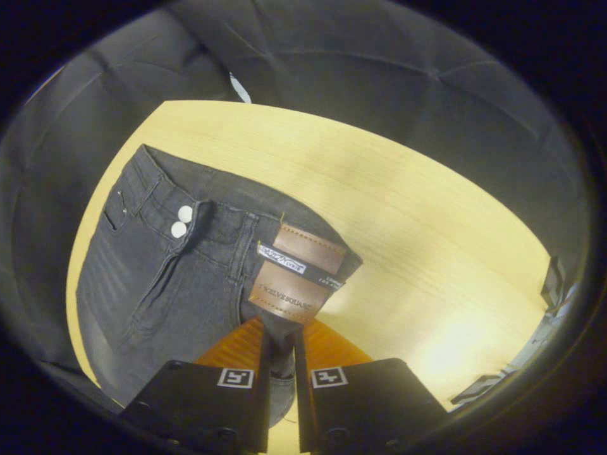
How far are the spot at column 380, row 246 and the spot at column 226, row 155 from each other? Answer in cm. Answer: about 18.4 centimetres
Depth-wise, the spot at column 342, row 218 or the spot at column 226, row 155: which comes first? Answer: the spot at column 342, row 218
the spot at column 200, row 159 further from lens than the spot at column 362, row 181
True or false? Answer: true
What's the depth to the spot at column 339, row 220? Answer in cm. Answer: about 17.2 centimetres
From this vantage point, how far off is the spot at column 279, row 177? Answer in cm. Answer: about 18.7 centimetres
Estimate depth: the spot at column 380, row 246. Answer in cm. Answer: about 16.4 centimetres
